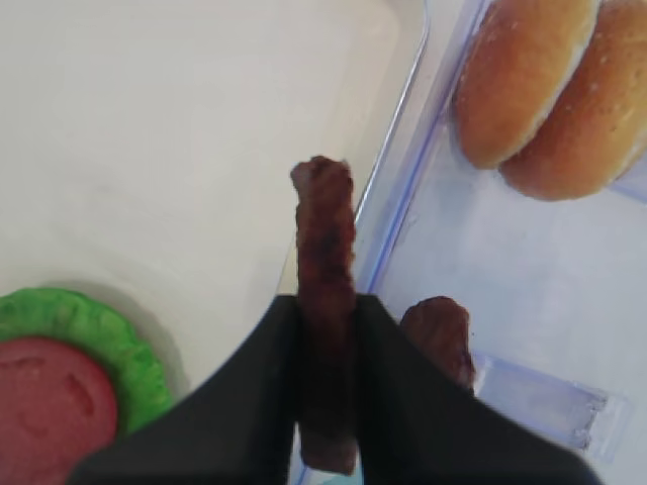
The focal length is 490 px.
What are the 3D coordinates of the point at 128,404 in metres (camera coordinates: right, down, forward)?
(-0.102, 0.092, 0.258)

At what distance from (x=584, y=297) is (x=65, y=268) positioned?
0.969ft

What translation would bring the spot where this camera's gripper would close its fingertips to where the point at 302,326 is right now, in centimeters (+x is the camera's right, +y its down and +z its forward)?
(-0.5, -0.3, -1.5)

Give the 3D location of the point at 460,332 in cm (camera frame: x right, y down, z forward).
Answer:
(5.7, 4.6, 21.2)

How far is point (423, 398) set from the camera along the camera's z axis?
0.074 metres

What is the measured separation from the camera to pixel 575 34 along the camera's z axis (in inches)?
6.91

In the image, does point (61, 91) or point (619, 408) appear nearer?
point (61, 91)

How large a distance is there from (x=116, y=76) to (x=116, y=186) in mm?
58

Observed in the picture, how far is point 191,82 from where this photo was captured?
0.868ft

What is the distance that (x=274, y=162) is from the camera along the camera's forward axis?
10.68 inches

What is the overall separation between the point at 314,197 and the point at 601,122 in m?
0.139

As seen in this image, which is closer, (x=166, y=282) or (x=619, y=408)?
(x=166, y=282)

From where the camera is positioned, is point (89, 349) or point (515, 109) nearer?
point (515, 109)

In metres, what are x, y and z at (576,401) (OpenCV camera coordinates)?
(0.150, 0.105, 0.299)

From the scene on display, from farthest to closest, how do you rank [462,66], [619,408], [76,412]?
1. [619,408]
2. [462,66]
3. [76,412]

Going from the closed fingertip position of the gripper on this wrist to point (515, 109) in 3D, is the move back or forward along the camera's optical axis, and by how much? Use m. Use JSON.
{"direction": "forward", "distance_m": 0.070}

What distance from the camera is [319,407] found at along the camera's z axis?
0.109 m

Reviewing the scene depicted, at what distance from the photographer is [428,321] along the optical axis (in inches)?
8.86

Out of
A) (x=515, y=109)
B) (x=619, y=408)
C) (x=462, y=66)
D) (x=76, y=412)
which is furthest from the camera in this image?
(x=619, y=408)

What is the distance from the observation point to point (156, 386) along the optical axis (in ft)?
0.843

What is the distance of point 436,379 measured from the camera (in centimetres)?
8.1

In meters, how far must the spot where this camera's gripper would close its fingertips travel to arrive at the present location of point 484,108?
0.128

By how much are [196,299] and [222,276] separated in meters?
0.020

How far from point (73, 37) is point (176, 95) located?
0.059m

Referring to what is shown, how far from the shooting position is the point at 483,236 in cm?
28.6

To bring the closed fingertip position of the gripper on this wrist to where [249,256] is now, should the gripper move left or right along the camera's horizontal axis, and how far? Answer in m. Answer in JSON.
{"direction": "left", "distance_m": 0.043}

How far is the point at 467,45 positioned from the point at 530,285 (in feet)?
0.464
